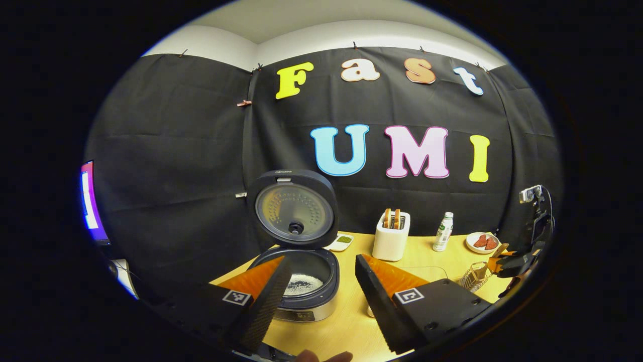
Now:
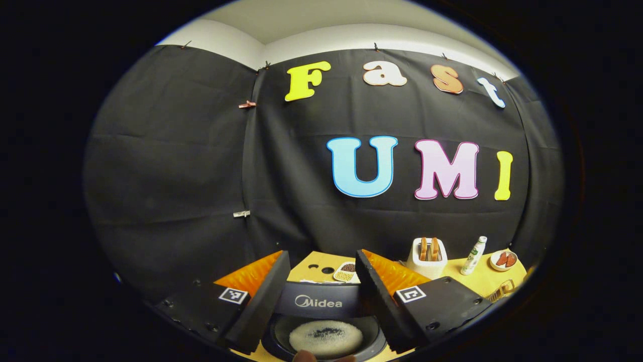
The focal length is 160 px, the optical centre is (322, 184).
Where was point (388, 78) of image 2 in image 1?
[363, 74]
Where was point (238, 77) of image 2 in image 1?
[235, 79]
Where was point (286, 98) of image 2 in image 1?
[276, 96]
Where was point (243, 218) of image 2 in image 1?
[244, 198]
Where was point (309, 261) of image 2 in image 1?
hidden
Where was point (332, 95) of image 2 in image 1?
[314, 91]
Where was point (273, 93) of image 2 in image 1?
[265, 92]
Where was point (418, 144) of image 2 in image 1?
[387, 129]
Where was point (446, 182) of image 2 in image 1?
[415, 163]
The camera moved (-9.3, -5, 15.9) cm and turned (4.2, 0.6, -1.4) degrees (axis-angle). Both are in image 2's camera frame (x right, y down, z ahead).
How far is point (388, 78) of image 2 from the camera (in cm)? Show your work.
Match in image 1: (363, 74)
Lens distortion: too large to triangulate
Depth ≈ 62.1 cm
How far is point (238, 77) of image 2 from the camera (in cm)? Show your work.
Match in image 1: (235, 79)
Lens distortion: too large to triangulate
Depth ≈ 71.8 cm
